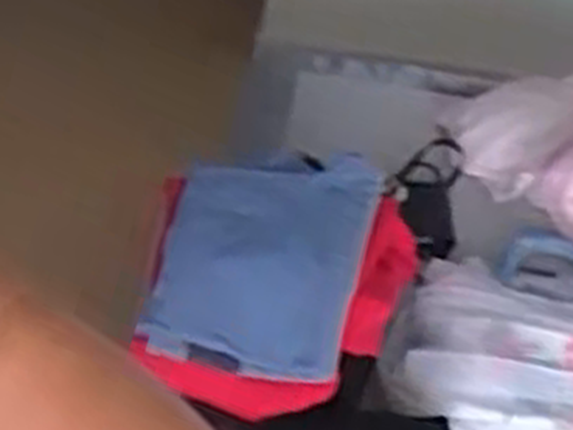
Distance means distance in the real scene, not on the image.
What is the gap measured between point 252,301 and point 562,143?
48.0 centimetres

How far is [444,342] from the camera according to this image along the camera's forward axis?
4.182 feet

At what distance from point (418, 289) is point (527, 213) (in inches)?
10.15

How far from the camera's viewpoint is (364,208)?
124.4cm

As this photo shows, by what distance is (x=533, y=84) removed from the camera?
1710mm

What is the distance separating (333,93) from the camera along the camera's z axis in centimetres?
176.9

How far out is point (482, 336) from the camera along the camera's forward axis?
1.27 meters

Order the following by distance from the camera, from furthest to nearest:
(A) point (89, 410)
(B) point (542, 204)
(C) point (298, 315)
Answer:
(B) point (542, 204) > (C) point (298, 315) > (A) point (89, 410)

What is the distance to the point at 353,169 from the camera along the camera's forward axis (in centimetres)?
126.2

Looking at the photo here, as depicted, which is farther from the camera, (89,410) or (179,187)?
(179,187)

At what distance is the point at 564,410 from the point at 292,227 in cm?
32.8

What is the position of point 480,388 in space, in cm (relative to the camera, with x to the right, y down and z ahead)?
(19.3, 17.3, 123.1)

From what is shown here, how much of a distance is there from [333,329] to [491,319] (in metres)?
0.19

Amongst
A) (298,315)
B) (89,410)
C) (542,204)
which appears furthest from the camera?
(542,204)

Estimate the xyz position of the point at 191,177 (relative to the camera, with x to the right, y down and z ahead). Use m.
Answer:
(-0.102, -0.040, 1.328)

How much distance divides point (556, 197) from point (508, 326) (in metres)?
0.26

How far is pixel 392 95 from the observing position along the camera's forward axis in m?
1.70

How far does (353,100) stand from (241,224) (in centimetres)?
49.3

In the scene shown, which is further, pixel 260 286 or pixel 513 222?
pixel 513 222

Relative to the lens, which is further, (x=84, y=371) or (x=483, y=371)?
(x=483, y=371)

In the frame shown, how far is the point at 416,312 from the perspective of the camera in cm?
134.5

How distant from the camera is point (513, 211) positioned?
5.132 ft

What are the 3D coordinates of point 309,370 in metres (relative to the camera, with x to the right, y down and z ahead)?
(0.022, 0.148, 1.175)
